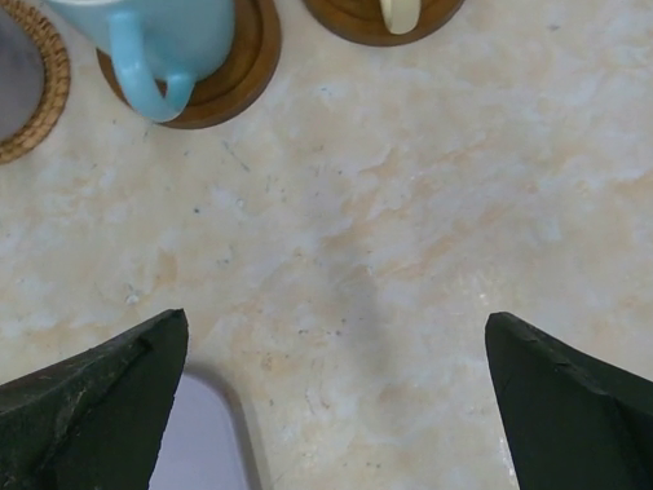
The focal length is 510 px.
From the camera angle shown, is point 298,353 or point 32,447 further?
point 298,353

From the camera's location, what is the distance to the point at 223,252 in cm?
29.5

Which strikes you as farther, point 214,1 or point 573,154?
point 573,154

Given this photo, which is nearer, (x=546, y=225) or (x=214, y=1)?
(x=214, y=1)

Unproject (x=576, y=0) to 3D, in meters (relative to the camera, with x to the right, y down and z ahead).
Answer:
(0.147, -0.144, 0.292)

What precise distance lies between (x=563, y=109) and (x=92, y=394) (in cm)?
28.3

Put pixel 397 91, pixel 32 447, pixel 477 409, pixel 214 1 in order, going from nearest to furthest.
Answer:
pixel 32 447, pixel 214 1, pixel 477 409, pixel 397 91

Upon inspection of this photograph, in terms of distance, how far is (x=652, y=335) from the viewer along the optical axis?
0.268 meters

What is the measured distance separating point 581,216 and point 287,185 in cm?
16.8

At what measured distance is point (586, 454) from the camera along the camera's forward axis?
0.088 metres

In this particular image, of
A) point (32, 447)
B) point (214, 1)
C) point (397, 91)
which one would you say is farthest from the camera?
point (397, 91)

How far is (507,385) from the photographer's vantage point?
0.130 m

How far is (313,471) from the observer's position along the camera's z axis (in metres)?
0.277

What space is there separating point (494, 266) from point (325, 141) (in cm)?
12.0

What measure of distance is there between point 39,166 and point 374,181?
20.1 centimetres

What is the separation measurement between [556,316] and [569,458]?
196 mm

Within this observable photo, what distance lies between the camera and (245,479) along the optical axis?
27.3 cm

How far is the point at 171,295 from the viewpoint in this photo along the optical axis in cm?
29.5

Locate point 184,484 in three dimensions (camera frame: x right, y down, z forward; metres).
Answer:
(-0.079, 0.132, 0.280)

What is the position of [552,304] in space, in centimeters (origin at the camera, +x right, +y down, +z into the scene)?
(12.6, 3.3, 27.5)

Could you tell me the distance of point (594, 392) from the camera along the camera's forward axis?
3.39 inches

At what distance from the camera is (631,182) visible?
0.278 meters

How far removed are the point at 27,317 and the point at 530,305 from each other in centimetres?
28.9
